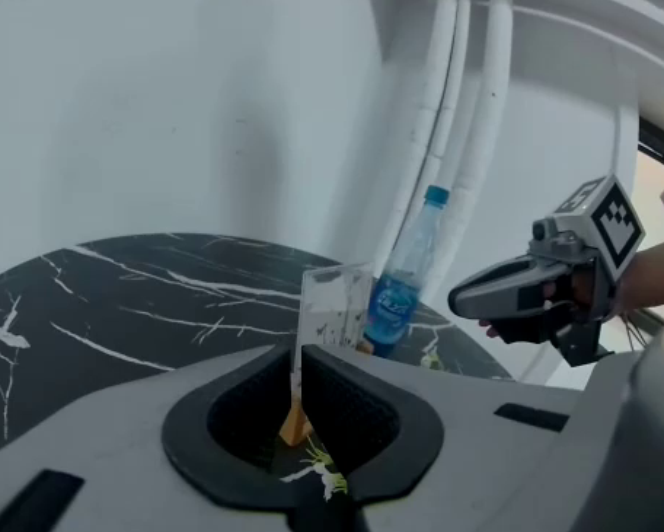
Q1. I need the actual distance from point <273, 231> to point <417, 140>, not the on-screen one. Give it in mm.
A1. 544 millimetres

Q2. depth check: point <123, 143> beyond point <329, 158>?
A2. No

Q3. Which sits in front relative to the camera, point <159, 121> or point <273, 231>?
A3. Point <159, 121>

Q4. Who is nearer to the camera, point <417, 140> or point <246, 182>?
A4. Point <246, 182>

Q5. Tell me the distance from the camera to point <102, 214>. Give it in mm.
A5. 269 millimetres

Q6. How far apart, point to point, are point <329, 158> and point <159, 121>, in mm?
A6. 587 millimetres

